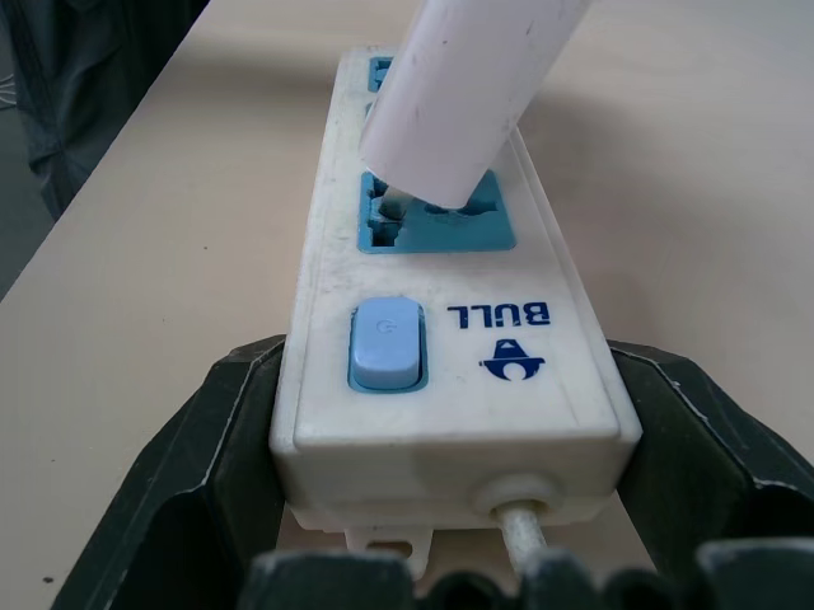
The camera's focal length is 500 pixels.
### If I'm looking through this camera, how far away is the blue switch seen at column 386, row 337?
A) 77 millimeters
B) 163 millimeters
A) 77 millimeters

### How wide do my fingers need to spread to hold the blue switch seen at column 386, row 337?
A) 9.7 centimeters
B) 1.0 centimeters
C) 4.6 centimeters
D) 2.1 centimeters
B) 1.0 centimeters

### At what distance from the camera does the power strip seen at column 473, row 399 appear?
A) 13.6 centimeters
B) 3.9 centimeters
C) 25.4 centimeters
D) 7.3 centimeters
D) 7.3 centimeters

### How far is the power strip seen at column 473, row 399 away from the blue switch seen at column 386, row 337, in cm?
1.6 centimeters

